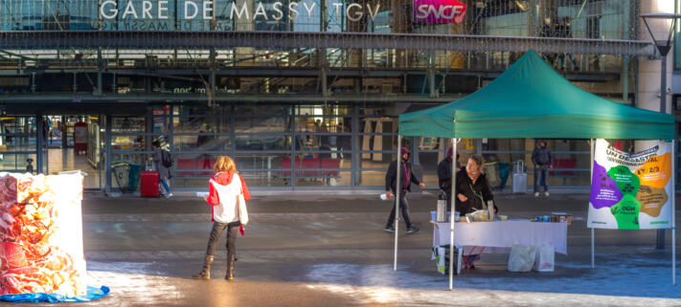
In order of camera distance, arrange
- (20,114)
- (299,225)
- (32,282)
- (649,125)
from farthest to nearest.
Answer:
1. (20,114)
2. (299,225)
3. (649,125)
4. (32,282)

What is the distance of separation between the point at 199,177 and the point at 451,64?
772 centimetres

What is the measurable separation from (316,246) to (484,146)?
12.9m

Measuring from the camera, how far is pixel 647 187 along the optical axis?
13705 mm

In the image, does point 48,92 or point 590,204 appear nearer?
point 590,204

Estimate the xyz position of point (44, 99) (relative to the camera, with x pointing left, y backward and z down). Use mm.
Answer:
(7663, -24752, -1388)

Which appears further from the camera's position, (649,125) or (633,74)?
(633,74)

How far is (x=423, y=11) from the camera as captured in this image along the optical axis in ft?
87.6

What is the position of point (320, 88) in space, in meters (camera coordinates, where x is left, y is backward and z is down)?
(0.55, -26.46, -1.79)

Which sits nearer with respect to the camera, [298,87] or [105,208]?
[105,208]

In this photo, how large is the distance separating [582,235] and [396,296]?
26.2 feet

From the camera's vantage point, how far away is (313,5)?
85.7 feet

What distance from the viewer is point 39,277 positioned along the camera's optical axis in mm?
10998

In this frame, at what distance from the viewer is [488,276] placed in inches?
530

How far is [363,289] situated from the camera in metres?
12.3

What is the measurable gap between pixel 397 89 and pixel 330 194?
137 inches

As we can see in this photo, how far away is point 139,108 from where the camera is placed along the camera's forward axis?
24.9 meters

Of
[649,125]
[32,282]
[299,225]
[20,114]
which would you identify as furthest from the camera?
[20,114]

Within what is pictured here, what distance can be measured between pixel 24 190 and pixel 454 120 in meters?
5.42

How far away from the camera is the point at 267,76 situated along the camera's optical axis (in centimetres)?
2587

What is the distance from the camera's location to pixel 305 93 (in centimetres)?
2632

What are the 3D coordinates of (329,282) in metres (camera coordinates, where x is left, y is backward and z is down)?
(0.14, -12.82, 1.71)

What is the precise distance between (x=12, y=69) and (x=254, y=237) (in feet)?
34.5
